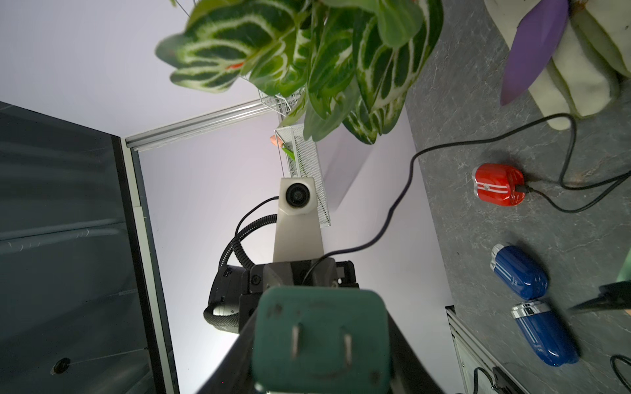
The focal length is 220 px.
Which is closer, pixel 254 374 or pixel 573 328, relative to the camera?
pixel 254 374

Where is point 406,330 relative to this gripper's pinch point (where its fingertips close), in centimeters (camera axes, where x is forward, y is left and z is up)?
(60.4, -28.2, -36.1)

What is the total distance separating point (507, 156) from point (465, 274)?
315 millimetres

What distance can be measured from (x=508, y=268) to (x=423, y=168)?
0.348m

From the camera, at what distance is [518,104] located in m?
0.282

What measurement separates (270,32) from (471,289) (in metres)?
0.623

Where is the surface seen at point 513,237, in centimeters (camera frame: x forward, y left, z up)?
(33.9, -30.2, -6.6)

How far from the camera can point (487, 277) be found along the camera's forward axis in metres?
0.433

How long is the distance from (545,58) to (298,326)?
0.325 meters

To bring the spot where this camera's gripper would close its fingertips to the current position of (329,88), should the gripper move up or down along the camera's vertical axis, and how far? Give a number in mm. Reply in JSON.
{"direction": "up", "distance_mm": 105}

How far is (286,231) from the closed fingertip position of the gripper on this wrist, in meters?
0.087

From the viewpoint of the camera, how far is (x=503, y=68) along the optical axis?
0.293 m

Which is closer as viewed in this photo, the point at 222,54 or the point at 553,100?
the point at 222,54

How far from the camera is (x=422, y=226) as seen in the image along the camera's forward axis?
697 millimetres

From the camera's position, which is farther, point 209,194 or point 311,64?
point 209,194

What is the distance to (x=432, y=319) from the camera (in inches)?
27.19

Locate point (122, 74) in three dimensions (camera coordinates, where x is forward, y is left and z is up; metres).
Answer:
(0.511, 0.453, 0.253)

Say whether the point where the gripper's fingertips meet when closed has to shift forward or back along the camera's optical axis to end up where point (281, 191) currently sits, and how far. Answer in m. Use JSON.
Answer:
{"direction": "forward", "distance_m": 0.082}

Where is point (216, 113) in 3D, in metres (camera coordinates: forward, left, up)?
(0.751, 0.344, 0.249)

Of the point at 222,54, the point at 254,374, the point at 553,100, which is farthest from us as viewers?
the point at 553,100

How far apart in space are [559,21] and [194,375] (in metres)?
1.142

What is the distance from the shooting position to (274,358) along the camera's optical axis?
0.216 feet

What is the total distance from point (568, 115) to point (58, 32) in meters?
0.759

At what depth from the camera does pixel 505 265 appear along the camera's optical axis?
0.323 meters

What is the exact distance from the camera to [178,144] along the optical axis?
2.623 ft

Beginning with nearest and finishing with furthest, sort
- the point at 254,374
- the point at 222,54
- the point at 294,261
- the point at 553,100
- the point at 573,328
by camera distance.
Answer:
1. the point at 254,374
2. the point at 222,54
3. the point at 294,261
4. the point at 553,100
5. the point at 573,328

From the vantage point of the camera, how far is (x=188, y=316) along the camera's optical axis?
776 mm
